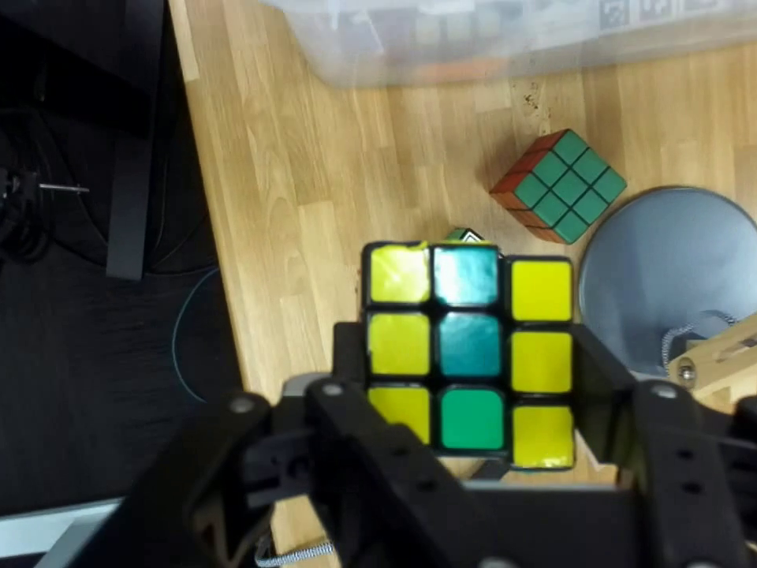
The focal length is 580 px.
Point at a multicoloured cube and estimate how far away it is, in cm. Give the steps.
Location: (560, 186)
Edge pixels: (523, 156), (595, 220)
Size in the image = √((595 - 523)² + (220 - 156)²) = 96 px
True size ≈ 6.8 cm
Depth = focal length × true size / size in the image = 580 × 6.8 / 96 = 41.1 cm
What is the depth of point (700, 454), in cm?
9.6
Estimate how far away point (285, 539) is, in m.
0.489
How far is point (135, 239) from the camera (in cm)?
104.2
